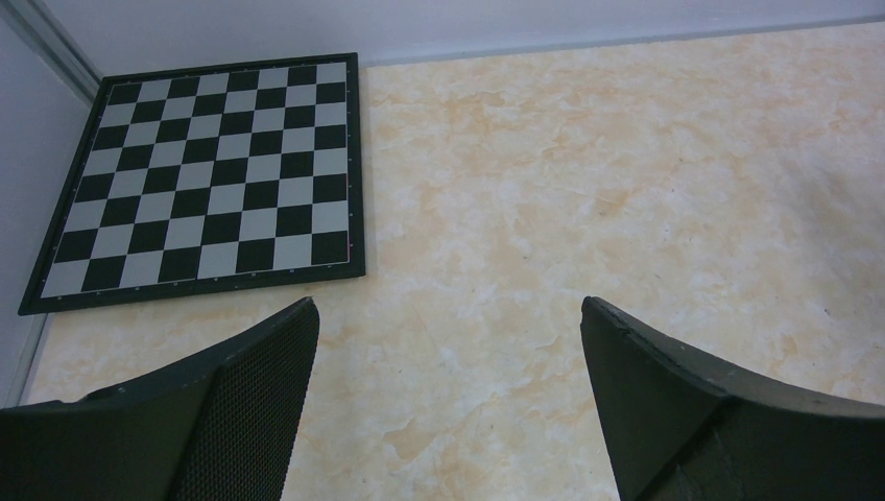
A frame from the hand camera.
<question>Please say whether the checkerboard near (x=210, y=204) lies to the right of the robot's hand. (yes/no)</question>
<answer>no</answer>
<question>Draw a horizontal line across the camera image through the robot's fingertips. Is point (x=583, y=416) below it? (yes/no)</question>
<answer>yes</answer>
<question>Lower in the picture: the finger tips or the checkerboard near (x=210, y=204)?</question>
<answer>the finger tips</answer>
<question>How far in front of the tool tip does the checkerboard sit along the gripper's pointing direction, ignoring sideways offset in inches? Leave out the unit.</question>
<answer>10</answer>
